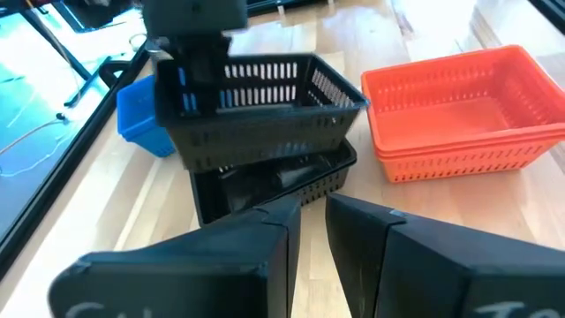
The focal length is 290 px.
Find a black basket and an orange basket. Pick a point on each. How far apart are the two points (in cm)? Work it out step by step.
Black basket: pixel (228, 193), depth ≈ 34.8 cm
Orange basket: pixel (465, 113), depth ≈ 33.6 cm
Gap across the image ≈ 29.9 cm
Depth gap = 34.8 - 33.6 = 1.2 cm
Straight-line distance = √(gap across the image² + depth gap²) = √(29.9² + 1.2²) = 29.9 cm
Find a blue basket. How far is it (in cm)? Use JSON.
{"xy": [139, 131], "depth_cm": 36.7}
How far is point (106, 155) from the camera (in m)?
0.47
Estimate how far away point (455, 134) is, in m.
0.32
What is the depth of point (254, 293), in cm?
3.5
